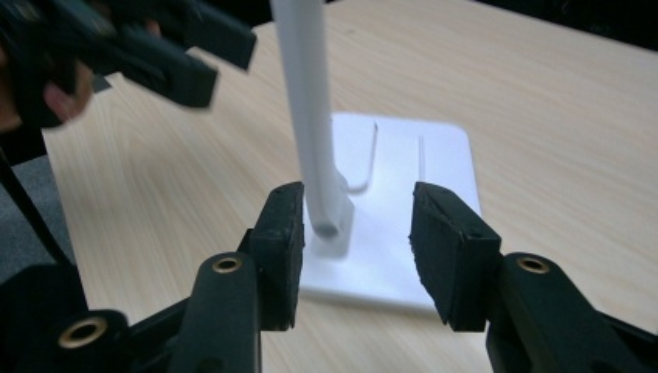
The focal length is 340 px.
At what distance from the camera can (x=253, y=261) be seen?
0.219 ft

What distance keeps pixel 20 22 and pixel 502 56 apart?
17.01 inches

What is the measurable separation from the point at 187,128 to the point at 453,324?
31.7 centimetres

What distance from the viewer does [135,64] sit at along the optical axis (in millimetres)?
141

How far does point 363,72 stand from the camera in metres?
0.388

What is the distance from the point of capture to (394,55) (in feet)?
1.359

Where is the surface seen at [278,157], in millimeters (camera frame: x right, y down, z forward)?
(-43, -25, 293)

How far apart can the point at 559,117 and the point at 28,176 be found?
1.599 meters

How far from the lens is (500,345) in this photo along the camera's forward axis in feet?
0.222

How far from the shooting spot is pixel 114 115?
35.1 centimetres

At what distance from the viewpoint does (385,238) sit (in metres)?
0.220

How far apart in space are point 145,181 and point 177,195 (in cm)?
3.8

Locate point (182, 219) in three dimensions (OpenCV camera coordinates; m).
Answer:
(-0.109, 0.025, 0.251)

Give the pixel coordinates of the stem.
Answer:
(306, 100)

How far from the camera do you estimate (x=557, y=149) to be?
0.927ft

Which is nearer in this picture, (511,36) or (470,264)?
(470,264)

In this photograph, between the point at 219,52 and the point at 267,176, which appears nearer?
the point at 219,52

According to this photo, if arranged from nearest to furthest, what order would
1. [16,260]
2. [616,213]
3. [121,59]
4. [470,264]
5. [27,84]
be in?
[470,264] < [121,59] < [27,84] < [616,213] < [16,260]
